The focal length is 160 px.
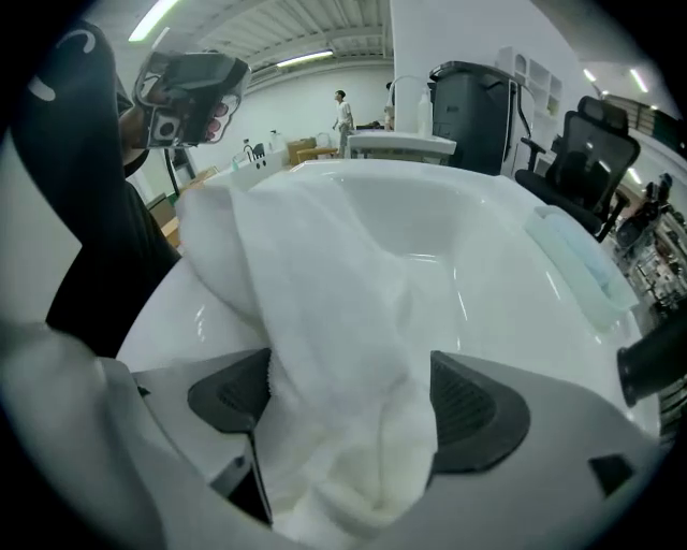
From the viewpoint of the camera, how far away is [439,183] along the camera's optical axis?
0.200 metres

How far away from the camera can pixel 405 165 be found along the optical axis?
24.0 centimetres

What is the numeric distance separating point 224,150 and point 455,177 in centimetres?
724.5

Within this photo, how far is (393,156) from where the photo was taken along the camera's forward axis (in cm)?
64.2

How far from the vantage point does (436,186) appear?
0.664 feet

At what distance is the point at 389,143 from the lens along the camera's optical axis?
57.9 centimetres

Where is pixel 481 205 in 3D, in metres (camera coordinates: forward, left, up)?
(0.171, -0.184, 0.091)

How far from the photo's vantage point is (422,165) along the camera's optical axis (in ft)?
0.795

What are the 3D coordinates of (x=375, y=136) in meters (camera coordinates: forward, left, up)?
(0.569, -0.129, 0.586)

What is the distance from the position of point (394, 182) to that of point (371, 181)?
33 millimetres

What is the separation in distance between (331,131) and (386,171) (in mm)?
5258

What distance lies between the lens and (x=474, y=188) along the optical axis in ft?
0.618

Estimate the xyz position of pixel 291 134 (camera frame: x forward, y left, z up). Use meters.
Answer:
(3.867, 1.623, 4.173)

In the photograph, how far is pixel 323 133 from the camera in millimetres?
3789

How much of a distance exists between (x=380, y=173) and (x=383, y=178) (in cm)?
1.2

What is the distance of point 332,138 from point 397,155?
15.365ft

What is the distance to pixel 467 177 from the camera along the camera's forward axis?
215 mm
